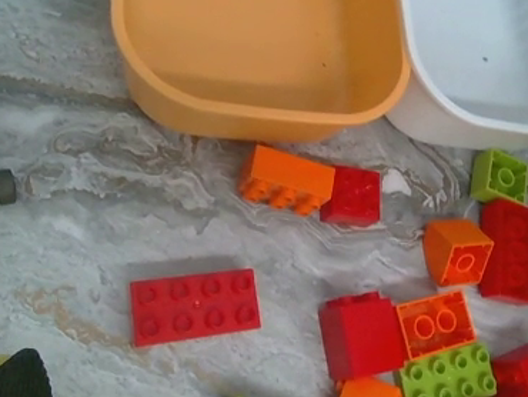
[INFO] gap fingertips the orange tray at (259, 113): 19.4 centimetres
